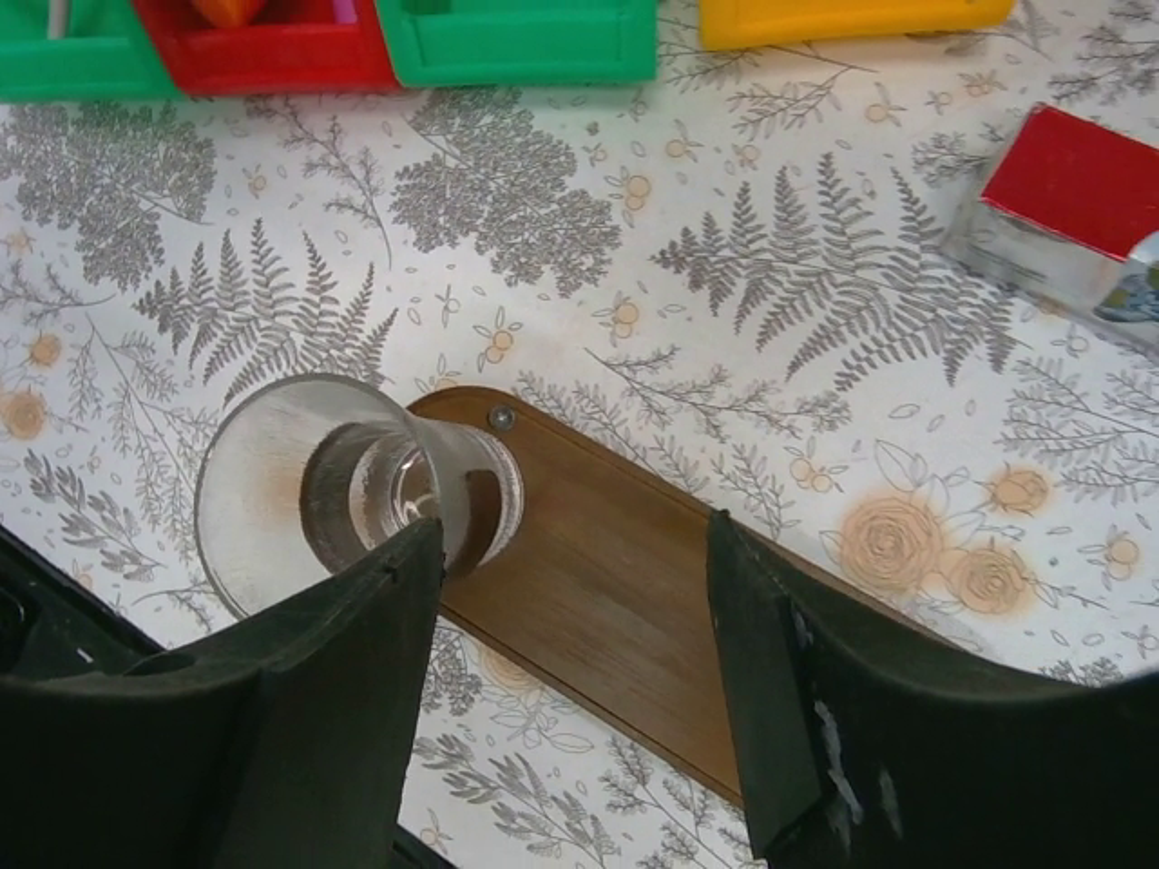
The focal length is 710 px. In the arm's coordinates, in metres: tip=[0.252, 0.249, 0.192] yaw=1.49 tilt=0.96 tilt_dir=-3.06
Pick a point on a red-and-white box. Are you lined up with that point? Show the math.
Red-and-white box: pixel (1067, 209)
Spot straight below the gripper: (660, 512)
Offset right in the picture ~ 0.149 m
Offset up in the picture ~ 0.110 m
Picture right, in the arm's axes = (cos(yaw), sin(yaw)) = (cos(1.49), sin(1.49)) = (0.081, 0.997)
Picture up, in the arm's axes = (-sin(yaw), cos(yaw)) = (-0.997, 0.081)
Move = offset right * picture right + offset up * picture up = 0.149 * (0.081, 0.997) + 0.110 * (-0.997, 0.081) = (-0.098, 0.157) m
Target = tip + move = (0.252, 0.249) + (-0.098, 0.157) = (0.154, 0.406) m
Length of the move = sqrt((-0.098)**2 + 0.157**2) = 0.185 m
Lined up (within 0.02 m)? 0.185 >= 0.02, so no
